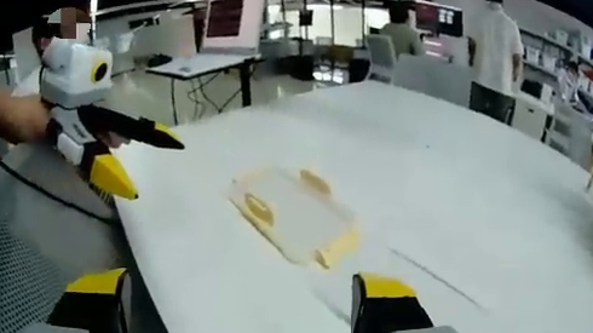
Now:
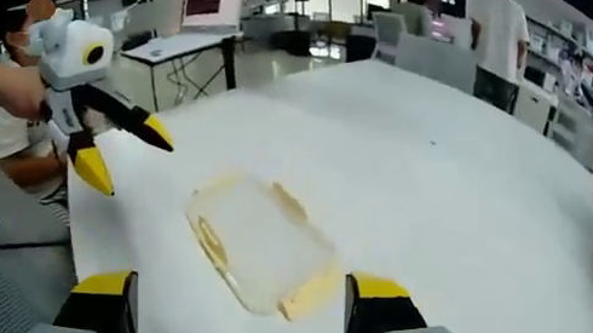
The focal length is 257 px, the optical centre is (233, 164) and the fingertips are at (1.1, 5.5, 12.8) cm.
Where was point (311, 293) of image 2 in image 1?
[341, 248]
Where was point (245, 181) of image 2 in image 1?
[277, 173]
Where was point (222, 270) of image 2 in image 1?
[266, 233]
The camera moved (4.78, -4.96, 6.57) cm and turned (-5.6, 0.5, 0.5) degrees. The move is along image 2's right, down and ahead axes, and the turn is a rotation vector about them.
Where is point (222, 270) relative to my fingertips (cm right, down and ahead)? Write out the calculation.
In image 1: (266, 233)
Lens distortion: small
Without the rotation = (266, 233) rotated by (5.6, -0.5, -0.5) degrees = (264, 206)
Shift in y = 206 - 270 = -64 px
Pixels from centre = 206 - 164 = 42 px
Depth = (focal length · move down - pixels from centre · move ahead) / shift = (257 · (-4.96) - 42 · 6.57) / (-64) = (-1274.72 - 275.94) / (-64) = -1550.66 / (-64) = 24.2 cm
Right of the camera ≈ -1.2 cm
Down from the camera ≈ 10.7 cm
Offset = (right, down, depth) - fingertips = (-1.2, 10.7, 24.2) - (1.1, 5.5, 12.8) = (-2.3, 5.2, 11.4) cm
Is that point where the fingertips would close? no
